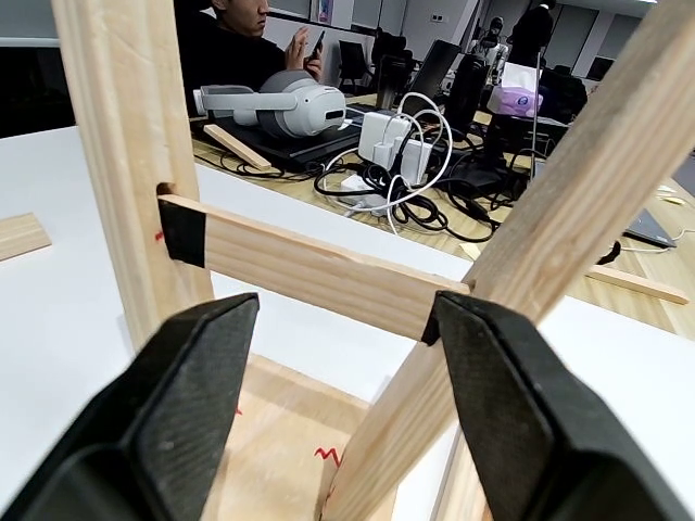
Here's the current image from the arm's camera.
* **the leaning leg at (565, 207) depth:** 84mm
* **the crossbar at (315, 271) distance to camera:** 125mm
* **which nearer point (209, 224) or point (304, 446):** point (209, 224)
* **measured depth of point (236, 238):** 131mm
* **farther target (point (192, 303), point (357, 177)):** point (357, 177)
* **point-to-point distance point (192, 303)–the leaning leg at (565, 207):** 151mm
